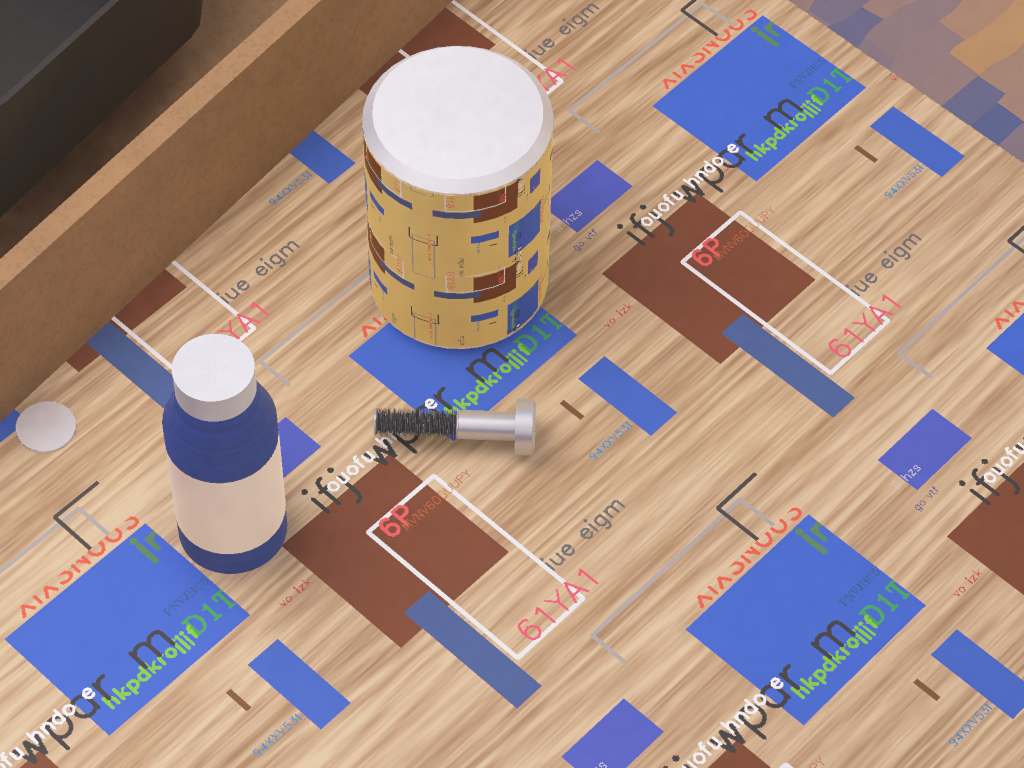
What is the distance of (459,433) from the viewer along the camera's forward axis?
120.2cm

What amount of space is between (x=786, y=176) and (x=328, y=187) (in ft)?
0.640

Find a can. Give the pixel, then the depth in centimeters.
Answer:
(458, 195), 115.4 centimeters

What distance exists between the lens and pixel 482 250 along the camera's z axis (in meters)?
1.184

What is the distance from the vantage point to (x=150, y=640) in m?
1.163

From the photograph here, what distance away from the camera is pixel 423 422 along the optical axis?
1201 millimetres

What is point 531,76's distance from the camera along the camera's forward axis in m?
1.183

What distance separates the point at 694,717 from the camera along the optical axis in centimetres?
114.6

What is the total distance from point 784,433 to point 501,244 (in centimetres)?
14.0

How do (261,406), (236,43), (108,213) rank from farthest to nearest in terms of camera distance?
(236,43), (108,213), (261,406)

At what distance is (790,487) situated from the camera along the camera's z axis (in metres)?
1.205

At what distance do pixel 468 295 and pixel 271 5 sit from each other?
0.209m

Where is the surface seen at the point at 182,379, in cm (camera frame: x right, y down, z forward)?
(-11.9, -0.2, 109.8)

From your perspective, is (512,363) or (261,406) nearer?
(261,406)

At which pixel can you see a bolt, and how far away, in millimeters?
[466,424], 1201 millimeters

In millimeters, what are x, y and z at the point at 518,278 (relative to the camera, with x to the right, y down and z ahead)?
(3, -42, 1212)

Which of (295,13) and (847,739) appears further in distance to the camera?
(295,13)

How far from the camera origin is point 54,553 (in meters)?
1.184

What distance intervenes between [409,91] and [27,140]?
0.152 meters
